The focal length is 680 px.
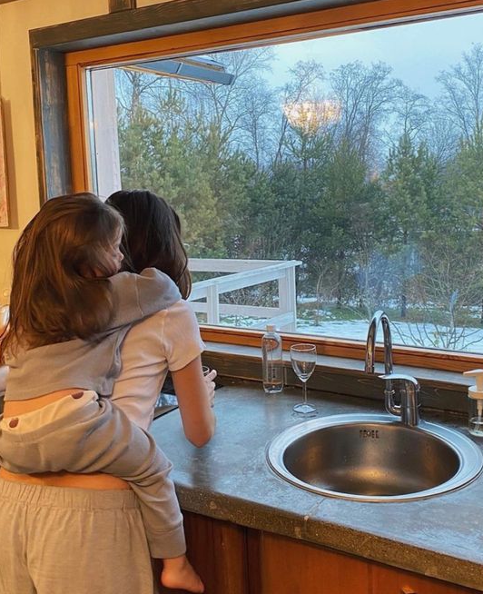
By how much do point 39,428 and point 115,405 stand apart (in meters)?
0.16

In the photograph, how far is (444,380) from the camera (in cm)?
179

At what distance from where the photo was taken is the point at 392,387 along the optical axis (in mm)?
1769

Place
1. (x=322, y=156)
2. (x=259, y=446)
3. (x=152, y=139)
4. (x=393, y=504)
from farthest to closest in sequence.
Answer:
(x=152, y=139) → (x=322, y=156) → (x=259, y=446) → (x=393, y=504)

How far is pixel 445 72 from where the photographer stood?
178 cm

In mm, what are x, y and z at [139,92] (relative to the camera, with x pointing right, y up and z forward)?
(-360, 723, 2396)

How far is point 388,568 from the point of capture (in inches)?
49.6

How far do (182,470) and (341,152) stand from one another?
103cm

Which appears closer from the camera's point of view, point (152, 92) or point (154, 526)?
point (154, 526)

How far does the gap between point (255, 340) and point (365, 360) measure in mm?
551

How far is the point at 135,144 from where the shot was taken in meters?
2.45

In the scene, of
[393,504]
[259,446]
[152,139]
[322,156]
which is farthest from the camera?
[152,139]

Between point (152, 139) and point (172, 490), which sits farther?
point (152, 139)

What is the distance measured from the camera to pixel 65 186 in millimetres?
2501

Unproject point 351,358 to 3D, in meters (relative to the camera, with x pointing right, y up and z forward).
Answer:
(0.34, -0.19, 2.05)

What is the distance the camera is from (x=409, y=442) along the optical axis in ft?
5.62

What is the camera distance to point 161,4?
2.03 m

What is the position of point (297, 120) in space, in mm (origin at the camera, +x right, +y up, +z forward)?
(172, 544, 2072)

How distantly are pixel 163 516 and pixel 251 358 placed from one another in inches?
32.4

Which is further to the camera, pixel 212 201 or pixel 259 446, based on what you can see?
pixel 212 201

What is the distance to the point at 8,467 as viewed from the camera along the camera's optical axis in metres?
1.37

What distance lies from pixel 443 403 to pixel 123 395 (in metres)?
0.86

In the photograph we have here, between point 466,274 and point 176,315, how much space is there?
854mm
